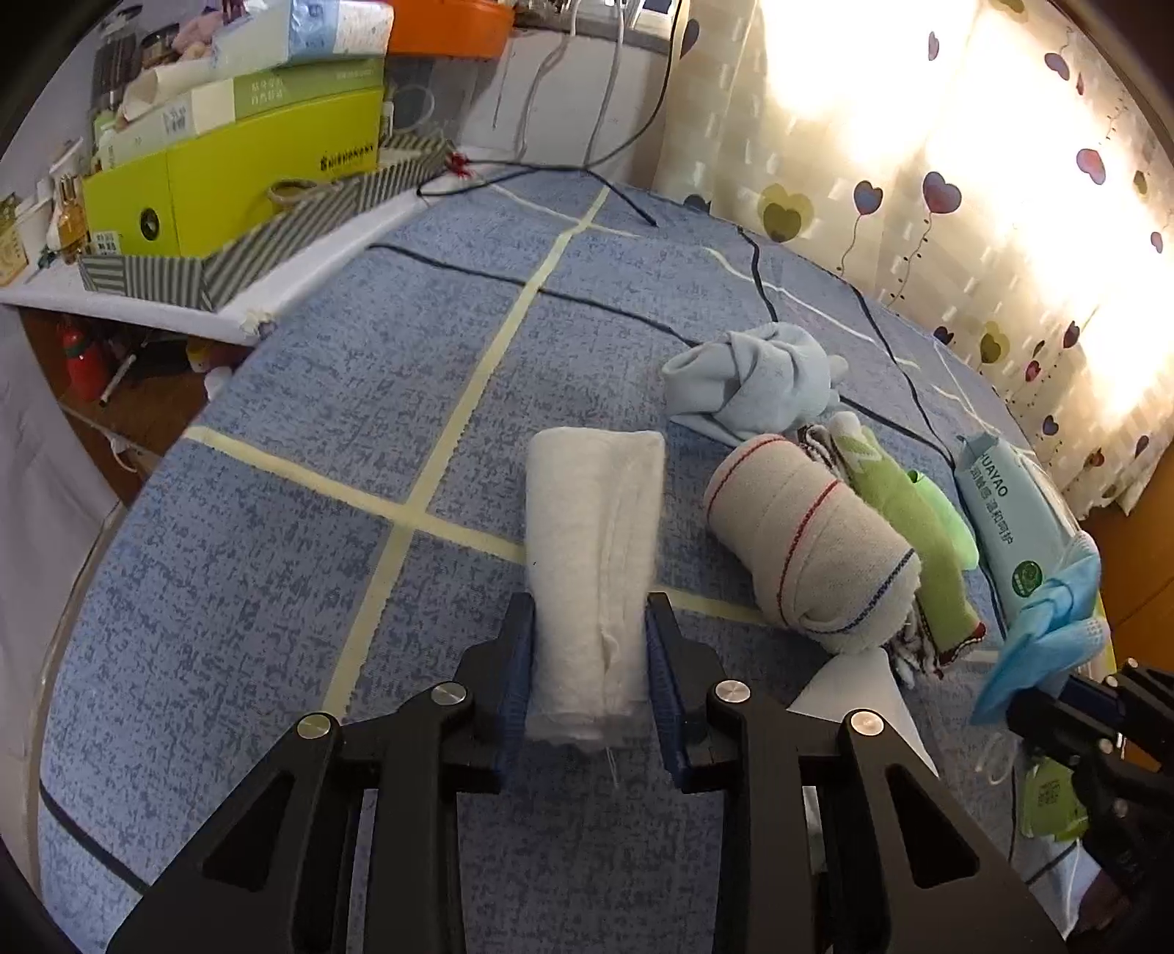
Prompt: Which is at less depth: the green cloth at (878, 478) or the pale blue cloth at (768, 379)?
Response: Should be the green cloth.

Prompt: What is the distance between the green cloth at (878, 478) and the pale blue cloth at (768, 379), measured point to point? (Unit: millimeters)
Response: ~61 mm

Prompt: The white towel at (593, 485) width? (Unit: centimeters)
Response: It measures about 3.1 cm.

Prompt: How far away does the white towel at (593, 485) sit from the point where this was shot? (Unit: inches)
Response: I'd estimate 5.2 in.

